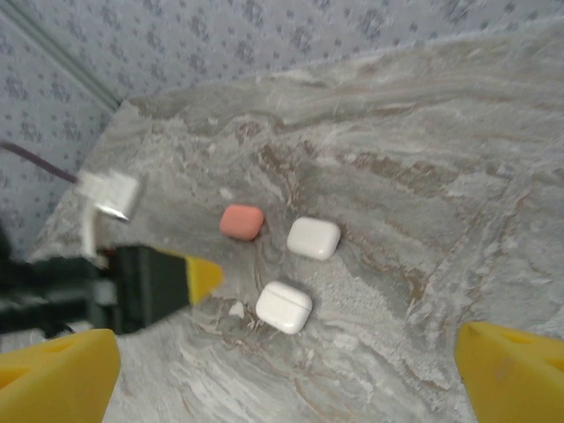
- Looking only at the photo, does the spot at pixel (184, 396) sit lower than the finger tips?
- Yes.
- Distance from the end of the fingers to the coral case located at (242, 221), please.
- 350 mm.
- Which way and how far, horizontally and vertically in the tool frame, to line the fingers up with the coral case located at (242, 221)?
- Left: 54 mm and down: 132 mm.
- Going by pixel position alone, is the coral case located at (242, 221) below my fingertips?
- No.
